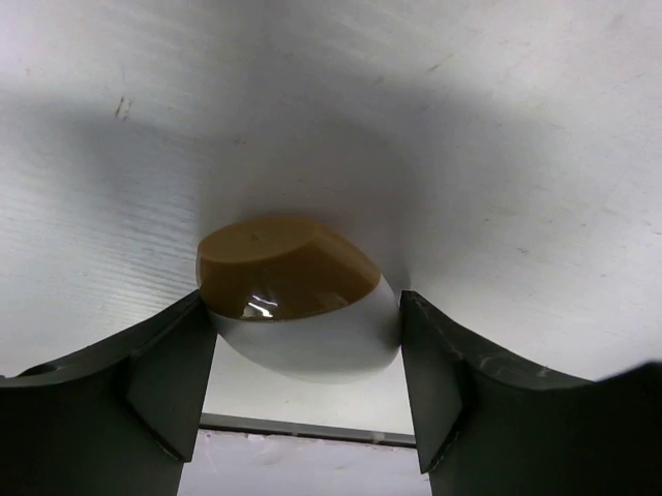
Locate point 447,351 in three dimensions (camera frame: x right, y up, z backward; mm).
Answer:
(27, -22, -88)

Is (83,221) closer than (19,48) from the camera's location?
No

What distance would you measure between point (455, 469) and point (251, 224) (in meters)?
0.078

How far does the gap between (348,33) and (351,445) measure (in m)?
0.286

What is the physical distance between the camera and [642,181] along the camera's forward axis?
114 mm

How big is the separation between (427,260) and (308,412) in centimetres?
15.9

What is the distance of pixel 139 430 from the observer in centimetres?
8.4

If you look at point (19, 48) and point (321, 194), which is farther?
point (321, 194)

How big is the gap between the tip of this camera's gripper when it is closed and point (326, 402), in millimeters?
117

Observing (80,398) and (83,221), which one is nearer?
(80,398)

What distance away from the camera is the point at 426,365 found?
4.16 inches

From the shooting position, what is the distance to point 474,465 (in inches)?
2.86

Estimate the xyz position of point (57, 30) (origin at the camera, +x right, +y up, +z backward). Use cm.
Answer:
(-5.3, 4.4, -7.9)

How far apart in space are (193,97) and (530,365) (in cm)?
9.1

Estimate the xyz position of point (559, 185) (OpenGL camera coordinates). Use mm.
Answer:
(67, 19, -114)

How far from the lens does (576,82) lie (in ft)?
0.298

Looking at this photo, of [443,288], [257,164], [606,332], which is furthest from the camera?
[606,332]

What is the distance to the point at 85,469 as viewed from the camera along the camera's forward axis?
0.226 ft

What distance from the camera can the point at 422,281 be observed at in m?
0.148

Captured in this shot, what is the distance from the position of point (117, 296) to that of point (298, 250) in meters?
0.085

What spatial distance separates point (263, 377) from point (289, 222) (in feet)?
0.415

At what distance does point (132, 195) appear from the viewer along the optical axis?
0.113 m

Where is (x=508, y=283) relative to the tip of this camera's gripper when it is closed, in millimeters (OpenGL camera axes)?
(75, 5, -2)

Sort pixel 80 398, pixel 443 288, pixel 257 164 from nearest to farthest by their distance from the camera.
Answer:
1. pixel 80 398
2. pixel 257 164
3. pixel 443 288

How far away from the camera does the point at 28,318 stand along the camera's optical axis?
0.160 m

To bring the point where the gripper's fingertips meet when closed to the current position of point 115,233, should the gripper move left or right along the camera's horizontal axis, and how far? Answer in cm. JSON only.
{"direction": "left", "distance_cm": 5.9}

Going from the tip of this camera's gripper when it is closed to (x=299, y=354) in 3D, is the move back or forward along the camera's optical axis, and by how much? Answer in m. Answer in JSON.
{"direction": "back", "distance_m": 0.026}
